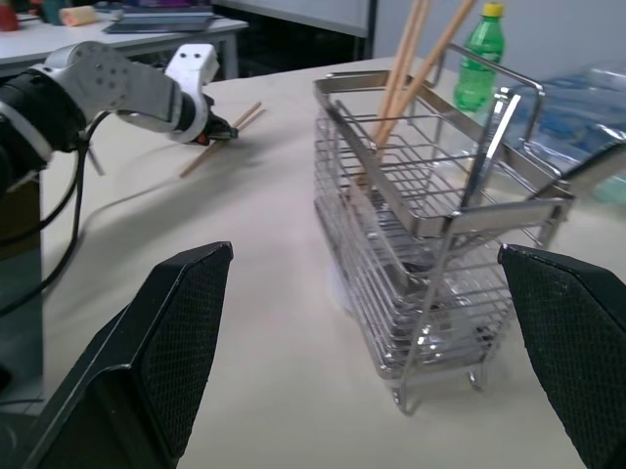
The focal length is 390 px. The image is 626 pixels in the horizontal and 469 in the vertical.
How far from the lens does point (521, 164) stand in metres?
0.21

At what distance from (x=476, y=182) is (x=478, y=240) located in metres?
0.06

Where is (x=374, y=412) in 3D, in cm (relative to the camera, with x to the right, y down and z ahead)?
(4.1, 11.4, 24.4)

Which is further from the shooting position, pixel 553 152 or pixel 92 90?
pixel 553 152

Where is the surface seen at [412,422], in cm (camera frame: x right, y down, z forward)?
(6.4, 11.7, 23.9)

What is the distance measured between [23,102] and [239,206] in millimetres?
209

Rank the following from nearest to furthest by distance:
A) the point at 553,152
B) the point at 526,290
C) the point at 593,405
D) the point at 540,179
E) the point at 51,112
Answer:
the point at 593,405, the point at 526,290, the point at 540,179, the point at 51,112, the point at 553,152

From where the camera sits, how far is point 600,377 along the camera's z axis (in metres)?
0.07

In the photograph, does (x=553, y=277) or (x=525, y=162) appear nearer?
(x=553, y=277)

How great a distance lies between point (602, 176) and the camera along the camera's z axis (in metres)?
0.17

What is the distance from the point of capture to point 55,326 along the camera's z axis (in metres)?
0.30

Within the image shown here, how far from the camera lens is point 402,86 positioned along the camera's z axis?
0.32 meters

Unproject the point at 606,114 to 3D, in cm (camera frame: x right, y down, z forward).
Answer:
(36.8, -14.9, 47.3)

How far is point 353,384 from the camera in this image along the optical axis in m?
0.26

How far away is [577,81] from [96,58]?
23.24 inches

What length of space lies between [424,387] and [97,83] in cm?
34.7

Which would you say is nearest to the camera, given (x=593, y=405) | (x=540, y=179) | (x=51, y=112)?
(x=593, y=405)

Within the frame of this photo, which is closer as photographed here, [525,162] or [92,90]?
[525,162]

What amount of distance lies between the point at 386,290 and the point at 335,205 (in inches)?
4.66

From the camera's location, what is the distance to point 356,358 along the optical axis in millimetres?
276

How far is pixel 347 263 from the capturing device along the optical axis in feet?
1.02

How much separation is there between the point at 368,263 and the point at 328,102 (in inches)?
4.80

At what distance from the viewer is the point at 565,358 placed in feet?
0.24
